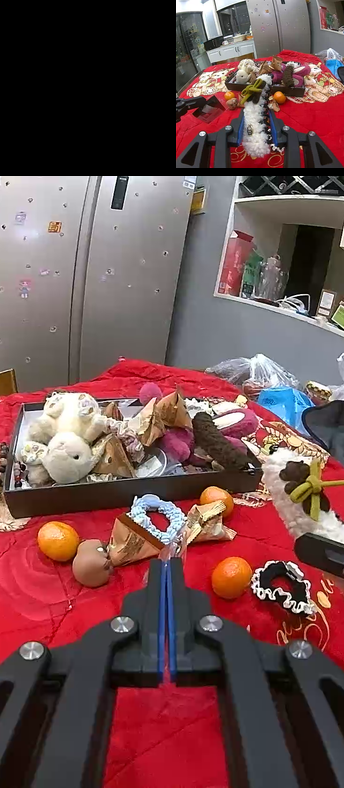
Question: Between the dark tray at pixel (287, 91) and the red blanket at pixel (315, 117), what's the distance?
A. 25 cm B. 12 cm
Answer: B.

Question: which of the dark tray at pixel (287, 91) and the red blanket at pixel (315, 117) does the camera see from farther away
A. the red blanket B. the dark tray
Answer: B.

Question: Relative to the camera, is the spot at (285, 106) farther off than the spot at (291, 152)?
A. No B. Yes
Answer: B.

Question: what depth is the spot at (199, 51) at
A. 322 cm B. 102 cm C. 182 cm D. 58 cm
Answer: C.

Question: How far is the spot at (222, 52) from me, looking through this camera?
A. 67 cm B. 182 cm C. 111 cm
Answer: B.

